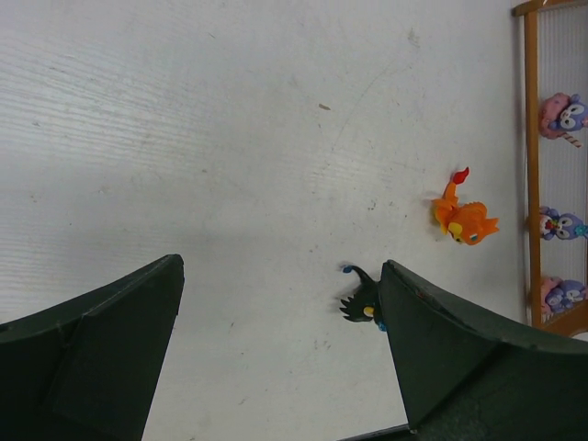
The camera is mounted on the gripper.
Q1. Which of the orange winged toy located at 469,225 or the black winged toy located at 362,307 would come nearer the other if slid leftward in the camera's view?
A1. The orange winged toy.

Q2. If tape were laid horizontally from the left edge of the picture, which would it reach using less tape, the orange winged toy located at 469,225 or the black winged toy located at 362,307?
A2. The black winged toy.

Q3. If fog creeps into the image from the bottom edge, which of the black winged toy located at 362,307 or the orange winged toy located at 469,225 is swallowed first?
A3. The black winged toy.

Q4. In a NumPy image array indexed as img[row, col] with row 0 at the top, is the row index of the black winged toy located at 362,307 larger than that of the orange winged toy located at 469,225?
A4. Yes.

